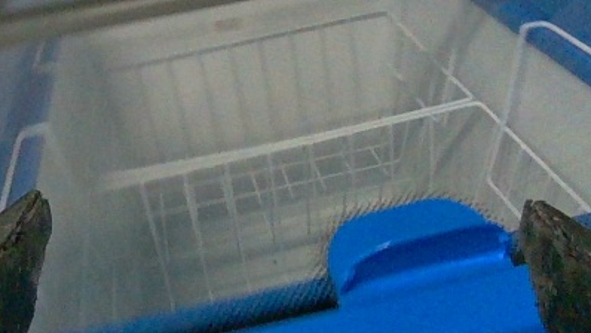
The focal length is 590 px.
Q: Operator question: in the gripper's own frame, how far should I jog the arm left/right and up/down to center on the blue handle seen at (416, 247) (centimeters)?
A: 6.9 cm right, 11.2 cm down
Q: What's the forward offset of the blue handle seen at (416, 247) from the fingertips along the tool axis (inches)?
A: 4.2 in
